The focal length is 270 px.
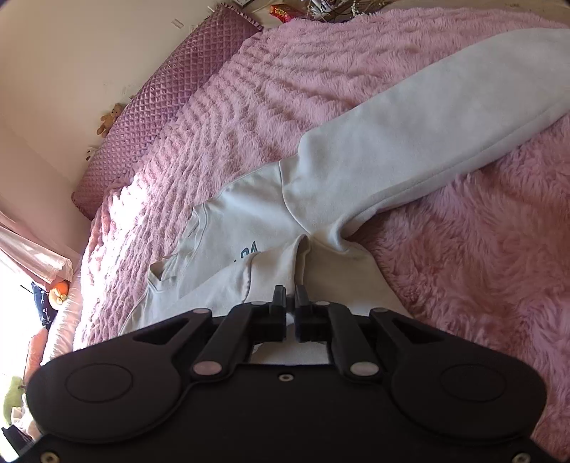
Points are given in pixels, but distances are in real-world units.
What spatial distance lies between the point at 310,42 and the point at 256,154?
25.50 inches

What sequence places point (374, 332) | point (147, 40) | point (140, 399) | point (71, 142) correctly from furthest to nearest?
point (71, 142) → point (147, 40) → point (374, 332) → point (140, 399)

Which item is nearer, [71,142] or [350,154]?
[350,154]

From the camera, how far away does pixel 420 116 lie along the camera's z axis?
0.669ft

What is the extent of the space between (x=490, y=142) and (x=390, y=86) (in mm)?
173

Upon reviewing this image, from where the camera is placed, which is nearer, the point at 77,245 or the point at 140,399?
the point at 140,399

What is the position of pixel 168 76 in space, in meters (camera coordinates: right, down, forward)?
(-0.845, -1.079, 1.475)

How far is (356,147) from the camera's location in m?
0.250

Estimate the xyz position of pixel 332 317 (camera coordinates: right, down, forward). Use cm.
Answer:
(1.5, 3.0, 8.7)

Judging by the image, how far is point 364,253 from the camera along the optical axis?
7.08 inches

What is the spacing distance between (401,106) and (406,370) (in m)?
0.252

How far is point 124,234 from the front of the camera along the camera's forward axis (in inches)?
45.60

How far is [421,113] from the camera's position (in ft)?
0.669

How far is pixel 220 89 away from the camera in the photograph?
1272 millimetres

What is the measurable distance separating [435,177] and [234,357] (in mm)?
164

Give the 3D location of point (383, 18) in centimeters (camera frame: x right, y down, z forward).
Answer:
(24.1, -54.7, 48.5)

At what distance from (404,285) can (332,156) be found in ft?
0.548

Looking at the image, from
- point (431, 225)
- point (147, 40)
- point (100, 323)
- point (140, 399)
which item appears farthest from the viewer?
point (147, 40)

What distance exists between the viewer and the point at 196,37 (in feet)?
4.524

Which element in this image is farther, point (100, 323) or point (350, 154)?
point (100, 323)

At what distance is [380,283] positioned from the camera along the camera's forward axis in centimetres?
16.2

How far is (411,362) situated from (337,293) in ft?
0.343

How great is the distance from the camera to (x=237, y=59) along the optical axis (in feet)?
4.057
